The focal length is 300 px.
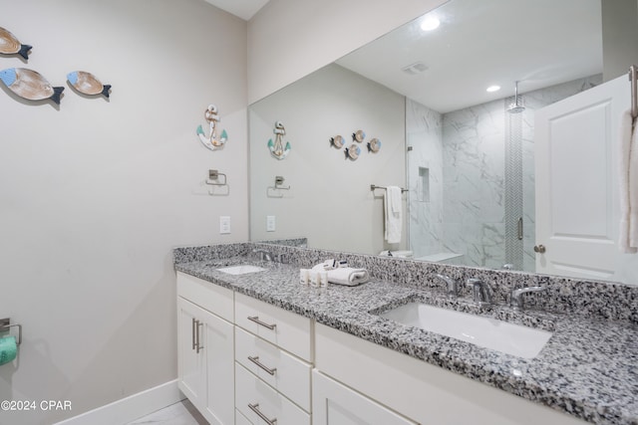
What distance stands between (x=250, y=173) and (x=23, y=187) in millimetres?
1223

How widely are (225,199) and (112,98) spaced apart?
0.87m

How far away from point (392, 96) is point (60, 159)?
1715 mm

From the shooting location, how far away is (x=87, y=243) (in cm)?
160

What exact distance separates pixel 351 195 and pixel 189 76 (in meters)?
1.33

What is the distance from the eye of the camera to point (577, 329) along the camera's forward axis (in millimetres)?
766

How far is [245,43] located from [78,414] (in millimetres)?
2546

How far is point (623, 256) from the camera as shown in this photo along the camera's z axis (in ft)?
2.74

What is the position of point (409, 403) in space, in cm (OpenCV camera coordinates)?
(21, 45, 70)

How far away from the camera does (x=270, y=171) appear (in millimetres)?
2168

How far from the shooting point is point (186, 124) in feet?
6.38

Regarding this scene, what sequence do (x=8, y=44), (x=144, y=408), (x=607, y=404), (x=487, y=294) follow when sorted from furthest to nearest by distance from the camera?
(x=144, y=408) > (x=8, y=44) > (x=487, y=294) > (x=607, y=404)

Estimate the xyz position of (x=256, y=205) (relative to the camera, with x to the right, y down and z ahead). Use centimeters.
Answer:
(-46, -5, 221)

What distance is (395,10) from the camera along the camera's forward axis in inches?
52.2

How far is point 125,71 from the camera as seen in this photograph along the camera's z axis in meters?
1.72

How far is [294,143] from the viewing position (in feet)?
6.76

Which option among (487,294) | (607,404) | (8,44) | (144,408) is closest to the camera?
(607,404)

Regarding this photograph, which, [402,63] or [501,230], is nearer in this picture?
[501,230]

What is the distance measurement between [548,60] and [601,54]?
4.9 inches

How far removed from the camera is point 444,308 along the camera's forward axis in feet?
3.41

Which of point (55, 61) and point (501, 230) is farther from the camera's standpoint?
point (55, 61)

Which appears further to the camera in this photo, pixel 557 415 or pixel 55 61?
pixel 55 61

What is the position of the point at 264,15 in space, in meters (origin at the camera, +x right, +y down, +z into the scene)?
(-0.38, -1.38, 2.08)
